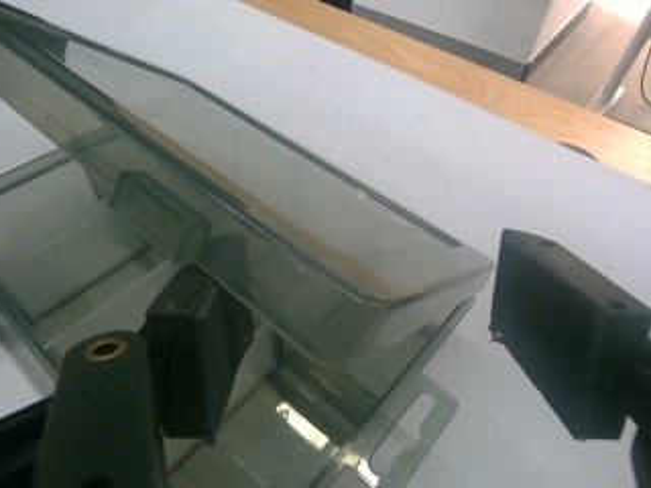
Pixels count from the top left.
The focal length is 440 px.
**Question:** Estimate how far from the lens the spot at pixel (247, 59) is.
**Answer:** 36.3 cm

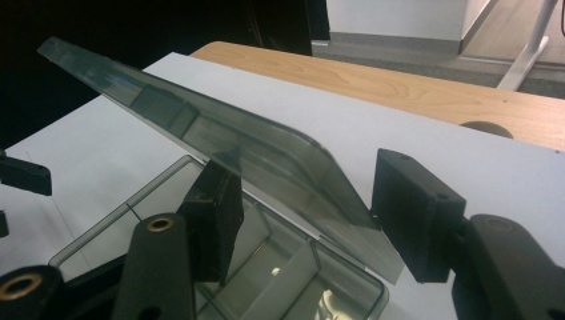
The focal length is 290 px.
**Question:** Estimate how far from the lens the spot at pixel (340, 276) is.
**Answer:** 18.6 cm

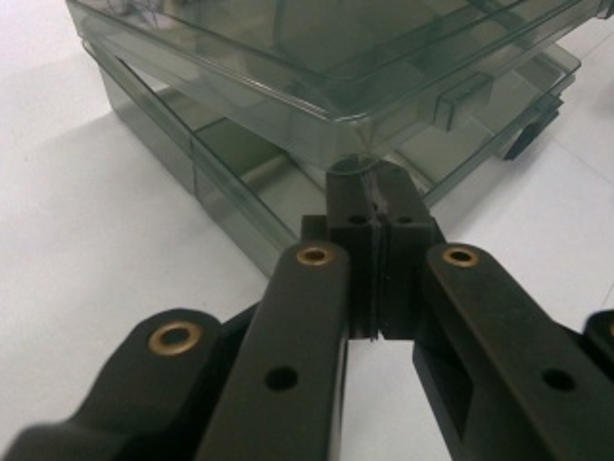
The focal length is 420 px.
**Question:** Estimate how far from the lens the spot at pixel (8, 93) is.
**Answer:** 18.3 cm

